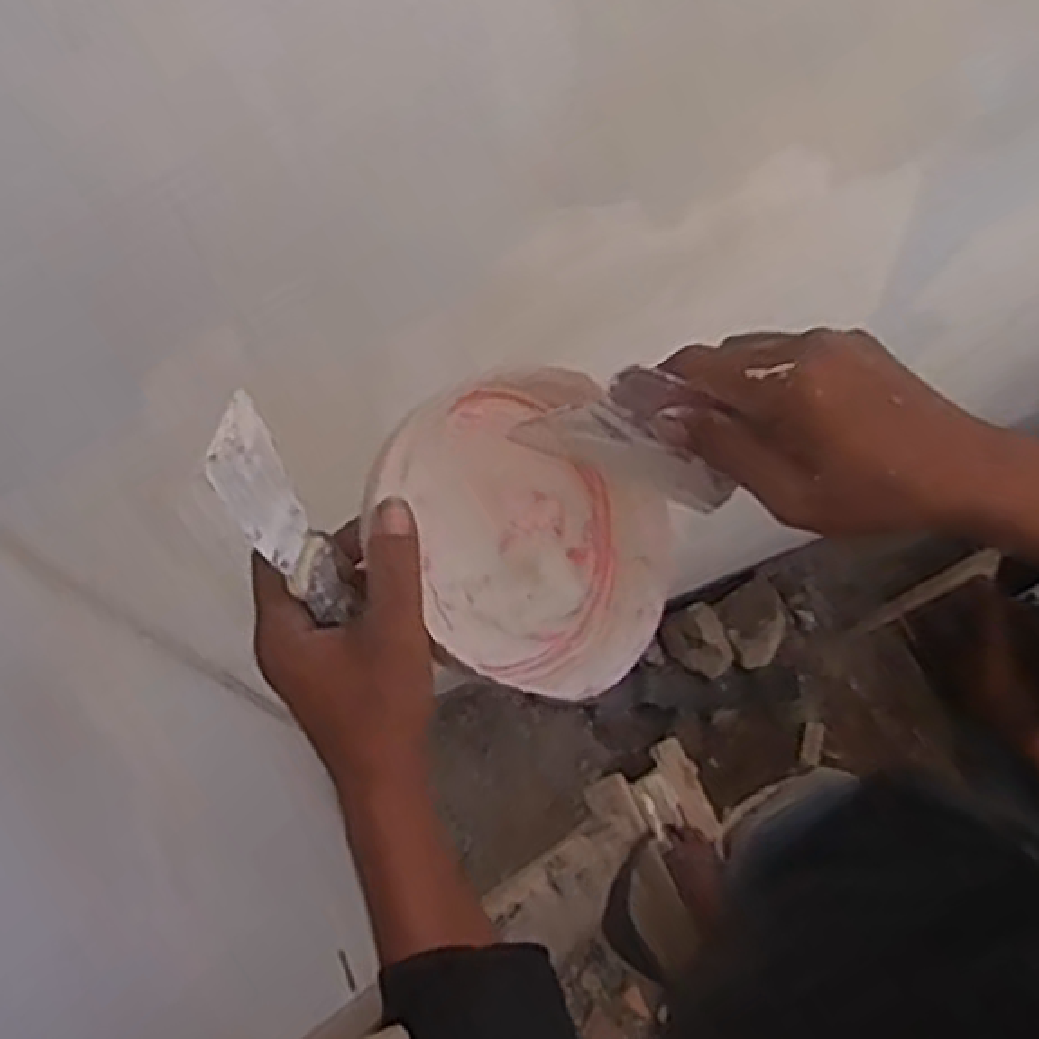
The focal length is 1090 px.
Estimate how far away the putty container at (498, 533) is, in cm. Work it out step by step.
Edge pixels: (546, 367), (546, 699)
True size ≈ 17.5 cm
Size in pixels = 699 − 367 = 332 px
Distance = focal length × true size / size in pixels = 1090 × 17.5 / 332 = 57.5 cm
